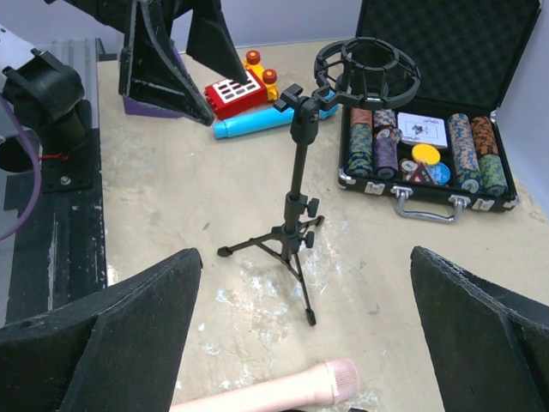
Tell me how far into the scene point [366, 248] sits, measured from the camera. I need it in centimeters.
Close to 55.6 centimeters.
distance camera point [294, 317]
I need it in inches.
Approximately 19.4 inches.
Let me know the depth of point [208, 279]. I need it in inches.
20.4 inches or so.
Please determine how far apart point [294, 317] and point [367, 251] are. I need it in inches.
I'd say 5.9 inches.
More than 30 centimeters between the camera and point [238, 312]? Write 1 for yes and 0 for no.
1
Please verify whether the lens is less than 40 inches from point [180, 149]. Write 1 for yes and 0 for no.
1
